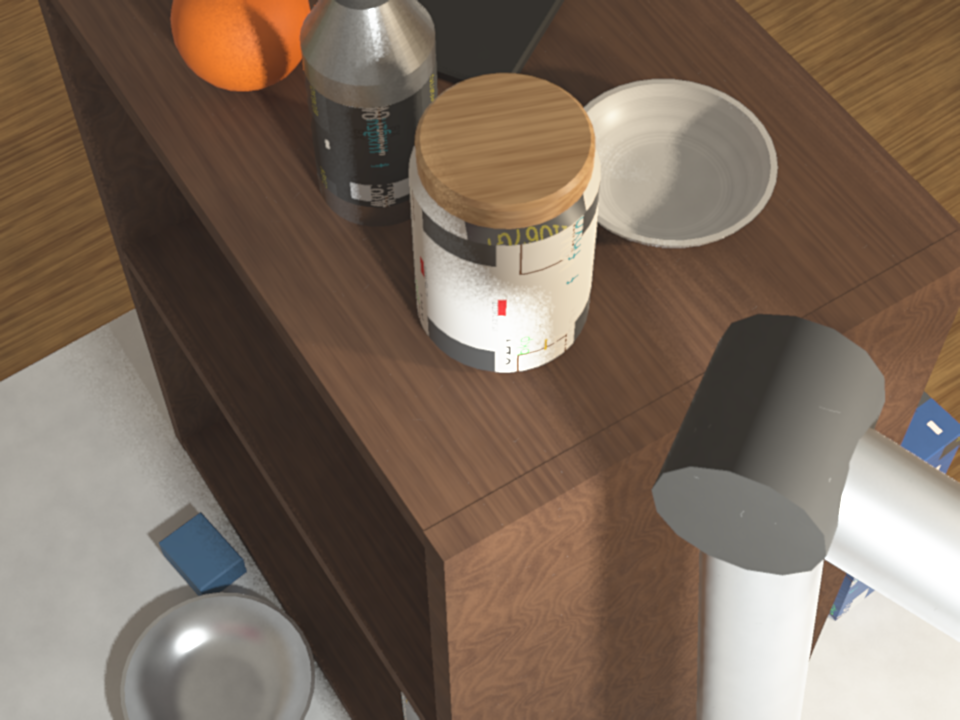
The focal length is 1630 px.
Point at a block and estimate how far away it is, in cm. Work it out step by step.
Pixel: (202, 556)
Edges: (178, 528), (227, 585)
Size in pixels = √((227 - 178)² + (585 - 528)²) = 75 px
True size ≈ 5.8 cm
Distance from the camera = focal length × true size / size in pixels = 1630 × 5.8 / 75 = 126.1 cm
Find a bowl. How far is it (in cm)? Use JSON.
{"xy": [679, 163], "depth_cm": 79.9}
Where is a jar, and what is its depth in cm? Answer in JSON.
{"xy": [504, 220], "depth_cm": 64.4}
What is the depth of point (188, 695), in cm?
120.6
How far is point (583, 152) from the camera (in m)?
0.653
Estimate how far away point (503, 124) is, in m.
0.661
